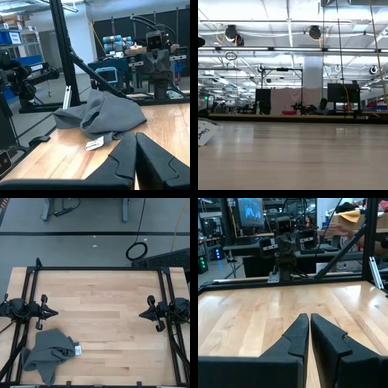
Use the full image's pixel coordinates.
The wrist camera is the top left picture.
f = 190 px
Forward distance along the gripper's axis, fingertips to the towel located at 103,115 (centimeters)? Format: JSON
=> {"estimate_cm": 39.1}
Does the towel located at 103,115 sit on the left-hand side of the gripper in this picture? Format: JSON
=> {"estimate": true}
